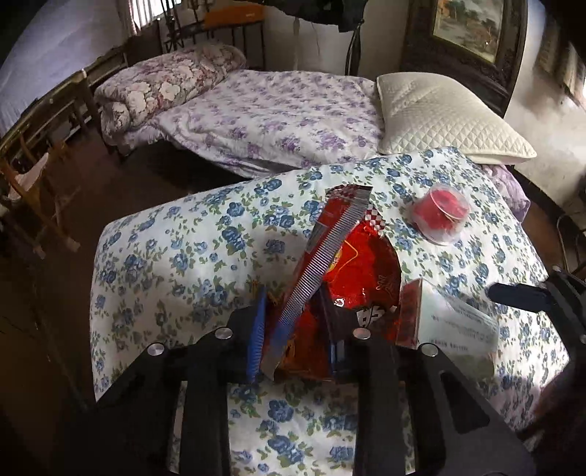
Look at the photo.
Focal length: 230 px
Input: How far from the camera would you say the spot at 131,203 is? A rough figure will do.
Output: Roughly 36 in from the viewpoint.
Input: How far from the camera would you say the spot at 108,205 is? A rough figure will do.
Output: Roughly 36 in from the viewpoint.
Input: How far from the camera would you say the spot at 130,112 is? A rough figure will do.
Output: Roughly 25 in from the viewpoint.
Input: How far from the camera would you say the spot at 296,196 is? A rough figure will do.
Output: Roughly 8 in from the viewpoint.
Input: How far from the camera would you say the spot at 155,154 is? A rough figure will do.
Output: Roughly 43 in from the viewpoint.
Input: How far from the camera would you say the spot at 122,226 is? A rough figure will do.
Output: Roughly 7 in from the viewpoint.
